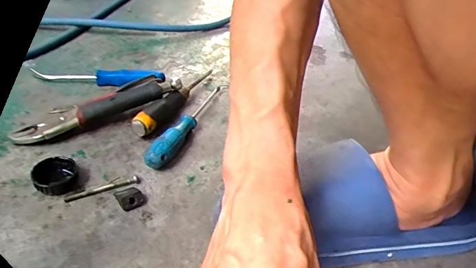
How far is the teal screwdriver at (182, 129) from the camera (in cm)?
51.2
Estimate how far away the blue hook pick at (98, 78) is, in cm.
57.5
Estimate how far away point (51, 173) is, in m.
0.403
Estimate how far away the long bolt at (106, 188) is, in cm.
41.5
